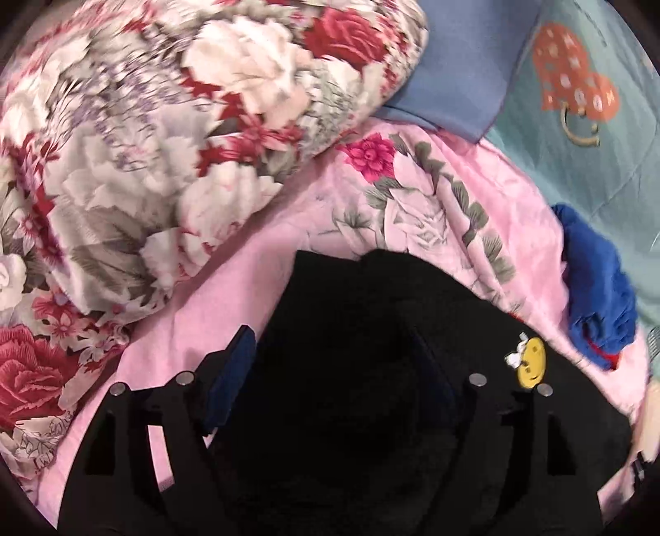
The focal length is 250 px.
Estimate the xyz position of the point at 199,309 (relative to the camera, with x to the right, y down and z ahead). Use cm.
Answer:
(-7.7, 2.8, 13.3)

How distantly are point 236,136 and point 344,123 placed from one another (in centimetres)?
9.4

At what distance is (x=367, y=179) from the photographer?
0.201m

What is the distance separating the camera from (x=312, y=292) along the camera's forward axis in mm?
147

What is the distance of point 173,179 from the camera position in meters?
0.086

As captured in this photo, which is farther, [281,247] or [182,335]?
[281,247]

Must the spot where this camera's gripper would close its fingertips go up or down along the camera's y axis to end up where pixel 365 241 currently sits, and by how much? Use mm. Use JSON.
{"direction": "up", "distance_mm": 49}

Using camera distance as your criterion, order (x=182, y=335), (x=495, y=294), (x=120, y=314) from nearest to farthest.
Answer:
(x=120, y=314), (x=182, y=335), (x=495, y=294)

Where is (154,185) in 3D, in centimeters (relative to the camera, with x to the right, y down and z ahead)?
(-7.0, -3.1, 8.0)

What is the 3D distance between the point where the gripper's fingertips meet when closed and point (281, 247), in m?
0.063

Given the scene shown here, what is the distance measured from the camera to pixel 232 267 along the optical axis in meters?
0.149

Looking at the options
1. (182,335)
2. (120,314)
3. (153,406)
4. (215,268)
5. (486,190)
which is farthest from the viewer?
(486,190)

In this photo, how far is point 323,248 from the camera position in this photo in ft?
0.542

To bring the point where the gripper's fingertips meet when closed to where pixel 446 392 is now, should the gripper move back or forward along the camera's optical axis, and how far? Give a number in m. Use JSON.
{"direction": "back", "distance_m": 0.062}

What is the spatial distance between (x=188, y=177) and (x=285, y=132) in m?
0.058

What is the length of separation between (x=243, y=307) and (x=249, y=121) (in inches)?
3.97

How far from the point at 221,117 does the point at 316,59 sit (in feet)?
0.237

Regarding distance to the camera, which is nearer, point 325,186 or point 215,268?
point 215,268

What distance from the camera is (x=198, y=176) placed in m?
0.095

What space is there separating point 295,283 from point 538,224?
0.260 meters

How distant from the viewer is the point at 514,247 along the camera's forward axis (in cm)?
19.3

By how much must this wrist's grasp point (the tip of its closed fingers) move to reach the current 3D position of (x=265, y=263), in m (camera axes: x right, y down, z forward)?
(-0.040, -0.034, 0.024)

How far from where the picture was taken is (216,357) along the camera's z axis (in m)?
0.083

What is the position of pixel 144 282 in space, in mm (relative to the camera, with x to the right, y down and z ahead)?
(-81, 9, 89)

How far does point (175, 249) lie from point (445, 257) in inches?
7.12

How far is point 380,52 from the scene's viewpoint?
143 millimetres
